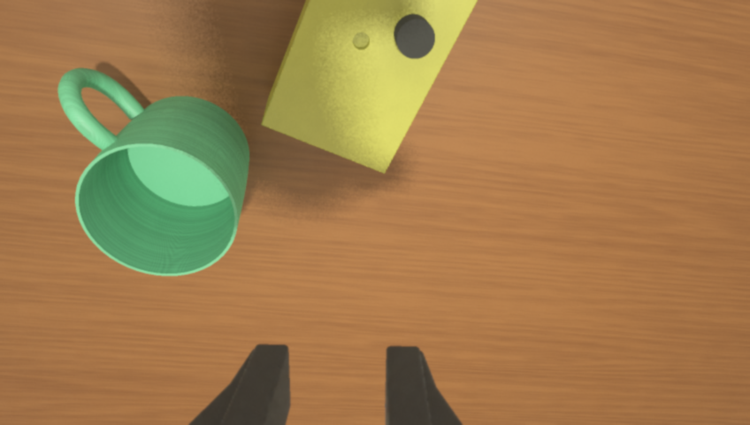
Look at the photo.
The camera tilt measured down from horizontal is 58 degrees.
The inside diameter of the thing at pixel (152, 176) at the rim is 0.08 meters.
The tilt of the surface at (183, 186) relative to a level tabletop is 0 degrees.
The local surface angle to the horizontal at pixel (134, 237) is 89 degrees.
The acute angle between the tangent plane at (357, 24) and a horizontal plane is 0 degrees.
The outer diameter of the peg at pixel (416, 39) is 0.02 meters.
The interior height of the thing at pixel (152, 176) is 0.07 meters.
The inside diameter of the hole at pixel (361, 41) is 0.01 meters.
